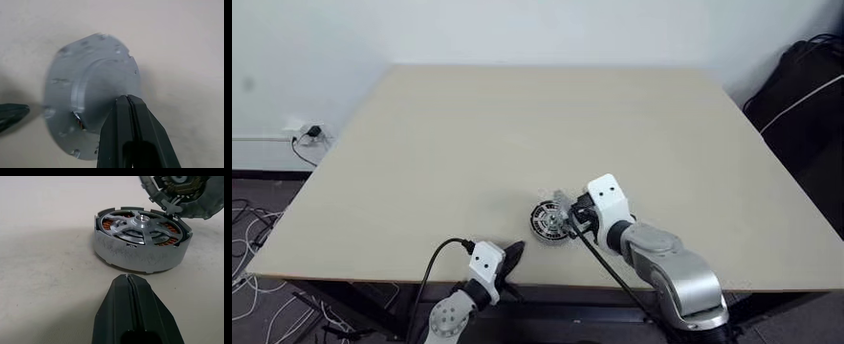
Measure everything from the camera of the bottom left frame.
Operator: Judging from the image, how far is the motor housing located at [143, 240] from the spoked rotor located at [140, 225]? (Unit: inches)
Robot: 1.1in
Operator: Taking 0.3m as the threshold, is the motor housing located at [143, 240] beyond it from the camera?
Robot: No
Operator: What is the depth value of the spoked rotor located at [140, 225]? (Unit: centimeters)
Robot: 16.7cm
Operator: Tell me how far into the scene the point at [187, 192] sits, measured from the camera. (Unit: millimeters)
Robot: 145mm
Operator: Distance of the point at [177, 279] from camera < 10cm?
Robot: No
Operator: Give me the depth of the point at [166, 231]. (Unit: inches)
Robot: 6.3in
